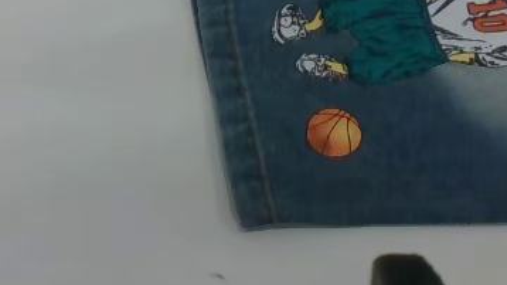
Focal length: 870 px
If the stitched hem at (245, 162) were nudged slightly rightward in the image, would it get farther sideways from the orange ball?
(A) yes (B) no
(B) no
Measured horizontally, which side edge of the photo is a shorter distance from the orange ball: right or left?
(A) right (B) left
(A) right
